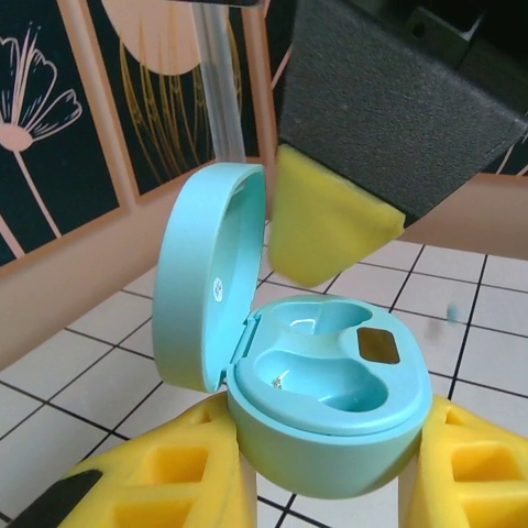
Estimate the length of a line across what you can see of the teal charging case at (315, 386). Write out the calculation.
Actual size ~ 5.5 cm
Edges: (168, 224), (395, 475)
Apparent size = sqrt((395 - 168)**2 + (475 - 224)**2) = 338 px
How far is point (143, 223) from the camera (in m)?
0.711
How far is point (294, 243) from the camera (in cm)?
11.3
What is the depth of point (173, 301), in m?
0.064
